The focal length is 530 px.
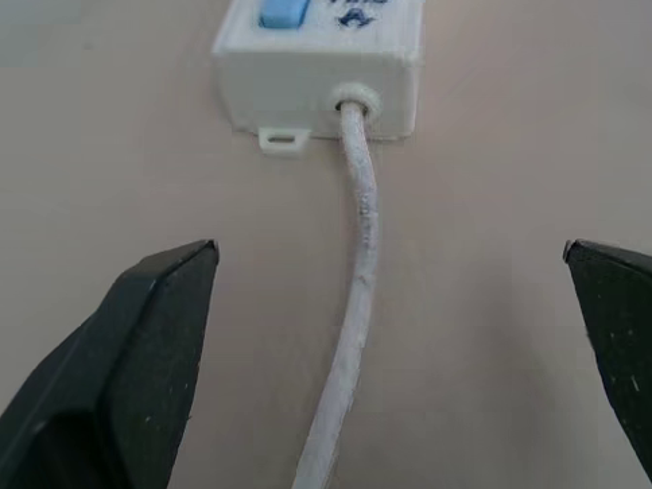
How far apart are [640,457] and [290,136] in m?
0.116

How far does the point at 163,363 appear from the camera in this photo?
0.244 feet

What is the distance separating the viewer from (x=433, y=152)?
15.3cm

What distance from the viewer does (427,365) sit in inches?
4.39

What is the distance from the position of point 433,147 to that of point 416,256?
1.60 inches

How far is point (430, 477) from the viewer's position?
99 millimetres

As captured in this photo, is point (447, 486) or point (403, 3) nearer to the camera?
point (447, 486)

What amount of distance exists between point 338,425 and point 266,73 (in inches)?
3.58

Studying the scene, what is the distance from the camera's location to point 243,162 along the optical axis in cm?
15.8

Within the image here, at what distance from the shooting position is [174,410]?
0.259ft

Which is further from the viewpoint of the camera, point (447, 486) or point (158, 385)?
point (447, 486)

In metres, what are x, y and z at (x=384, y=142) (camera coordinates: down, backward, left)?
(-0.030, -0.156, -0.017)

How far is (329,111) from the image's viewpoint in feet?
0.484

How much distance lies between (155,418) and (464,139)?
0.118 metres

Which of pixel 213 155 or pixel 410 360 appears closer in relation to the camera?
pixel 410 360

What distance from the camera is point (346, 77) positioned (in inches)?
5.42

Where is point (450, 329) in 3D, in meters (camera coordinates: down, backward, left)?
(0.018, -0.116, -0.027)

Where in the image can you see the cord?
(365, 233)
